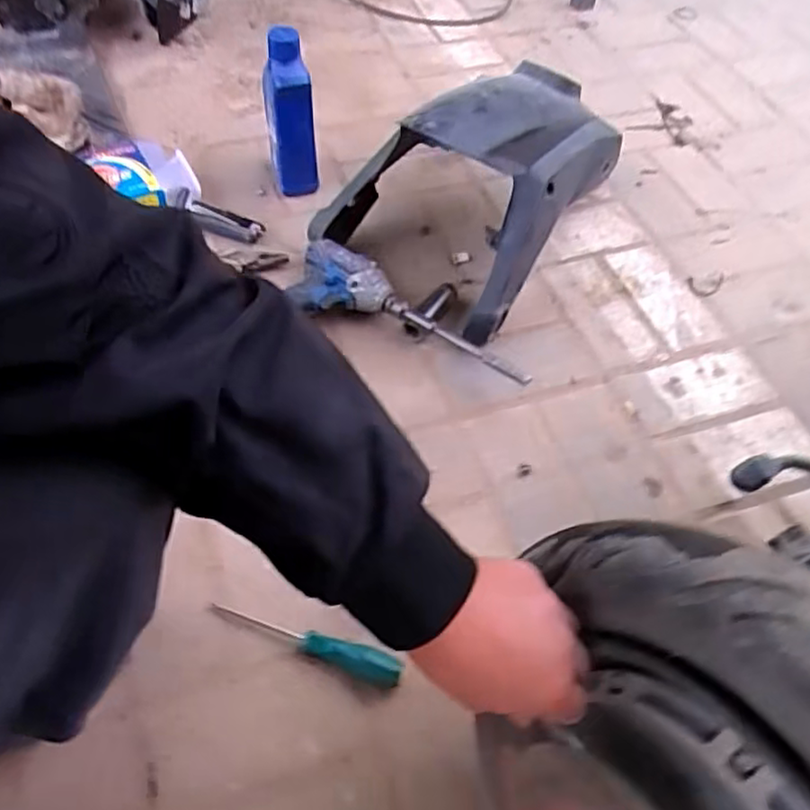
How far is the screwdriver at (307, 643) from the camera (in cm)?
61.3
